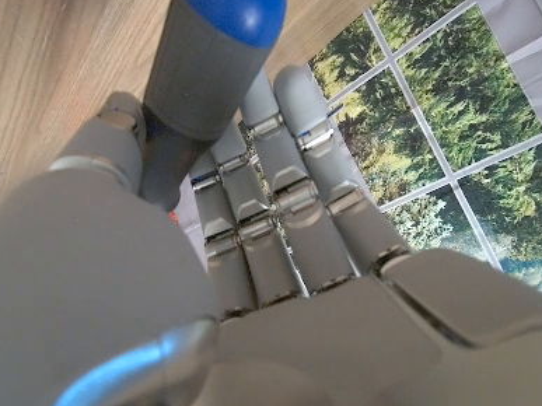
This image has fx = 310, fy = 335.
> At what distance from the camera does point x=432, y=150 appear? I need it in inches.
20.8
> Which has more distance from the camera: point x=467, y=242 or point x=17, y=122?
point x=467, y=242
> is point x=290, y=45 nearer to camera compared to point x=100, y=83
True or false?
False.
> What distance is point x=87, y=108 from the camera at? I need it in inches.
12.1
> please estimate depth for point x=156, y=41
I need it in inches.
11.1
> If you measured straight from point x=156, y=41 to point x=87, y=108 with a ruler, what would you get? I need it in inches.
3.9
